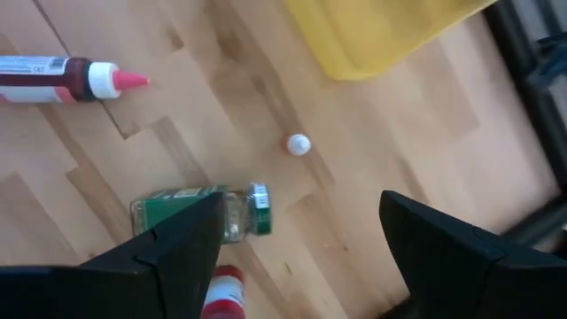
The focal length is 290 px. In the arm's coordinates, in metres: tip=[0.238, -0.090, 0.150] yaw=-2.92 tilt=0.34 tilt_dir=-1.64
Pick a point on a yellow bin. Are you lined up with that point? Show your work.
Yellow bin: pixel (363, 34)
Spot straight below the gripper: (275, 172)
Offset right in the picture ≈ 0.068 m
Offset up in the picture ≈ 0.114 m
Picture right, in the arm's axes = (cos(yaw), sin(yaw)) = (cos(-2.92), sin(-2.92)) = (-0.976, -0.220)
Picture up, in the arm's axes = (-sin(yaw), cos(yaw)) = (0.220, -0.976)
Move = offset right × picture right + offset up × picture up = 0.068 × (-0.976, -0.220) + 0.114 × (0.220, -0.976) = (-0.041, -0.126) m
New position = tip + move = (0.238, -0.090) + (-0.041, -0.126) = (0.197, -0.216) m
Distance to move = √((-0.041)² + (-0.126)²) = 0.133 m
Lined up (within 0.02 m)? 0.133 ≥ 0.02, so no
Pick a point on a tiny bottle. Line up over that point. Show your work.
Tiny bottle: pixel (40, 79)
Spot straight below the gripper: (275, 172)
Offset right in the picture ≈ -0.174 m
Offset up in the picture ≈ 0.073 m
Picture right, in the arm's axes = (cos(yaw), sin(yaw)) = (cos(-2.92), sin(-2.92)) = (-0.976, -0.220)
Picture up, in the arm's axes = (-sin(yaw), cos(yaw)) = (0.220, -0.976)
Move = offset right × picture right + offset up × picture up = -0.174 × (-0.976, -0.220) + 0.073 × (0.220, -0.976) = (0.186, -0.033) m
New position = tip + move = (0.238, -0.090) + (0.186, -0.033) = (0.424, -0.123) m
Distance to move = √(0.186² + (-0.033)²) = 0.189 m
Lined up before the move (within 0.02 m)? 0.189 ≥ 0.02, so no
